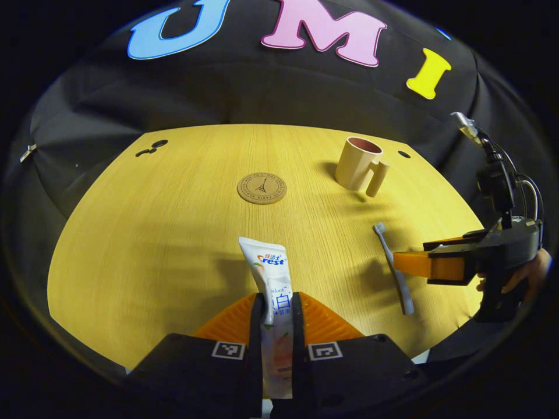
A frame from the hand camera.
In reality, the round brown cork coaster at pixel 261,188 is 90 mm wide.
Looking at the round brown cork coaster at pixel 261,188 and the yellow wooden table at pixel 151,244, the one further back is the round brown cork coaster.
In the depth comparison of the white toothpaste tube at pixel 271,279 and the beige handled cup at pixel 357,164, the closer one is the white toothpaste tube.
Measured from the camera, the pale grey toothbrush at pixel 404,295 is 195 mm away.
